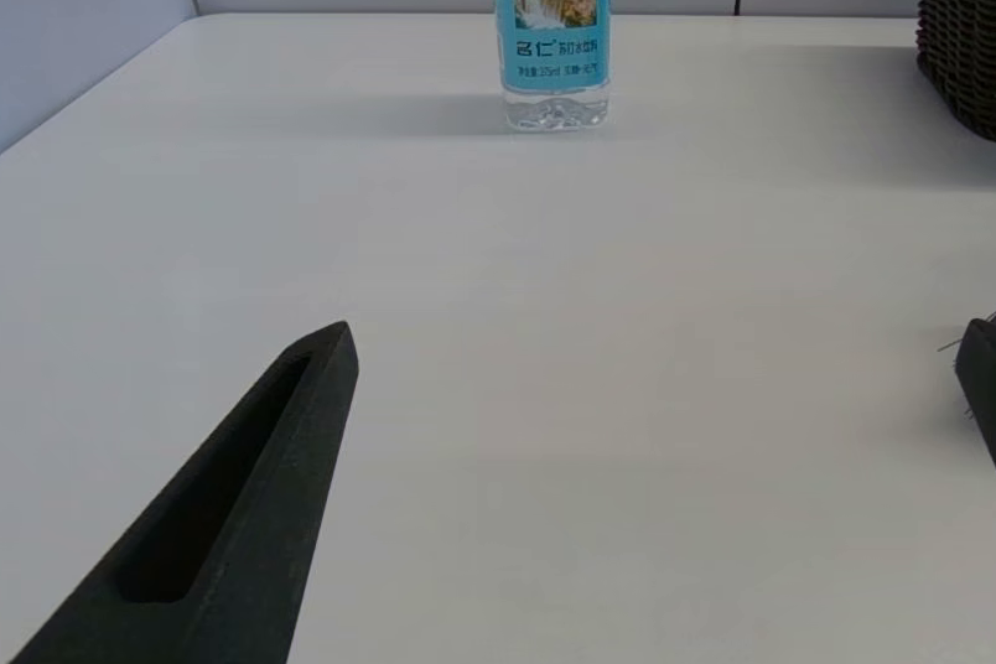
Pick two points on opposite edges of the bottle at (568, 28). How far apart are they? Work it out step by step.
Physical size ≈ 5.5 cm
Endpoints: (498, 28), (608, 28)
Size in pixels = 608 - 498 = 110 px
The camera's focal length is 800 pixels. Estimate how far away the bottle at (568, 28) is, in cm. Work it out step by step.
Depth = focal length * physical size / size in pixels = 800 * 5.5 / 110 = 40.0 cm
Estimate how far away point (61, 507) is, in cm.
23.2
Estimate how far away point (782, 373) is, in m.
0.280
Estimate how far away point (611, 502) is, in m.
0.234
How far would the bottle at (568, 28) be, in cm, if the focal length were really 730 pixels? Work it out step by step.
Depth = focal length * physical size / size in pixels = 730 * 5.5 / 110 = 36.5 cm
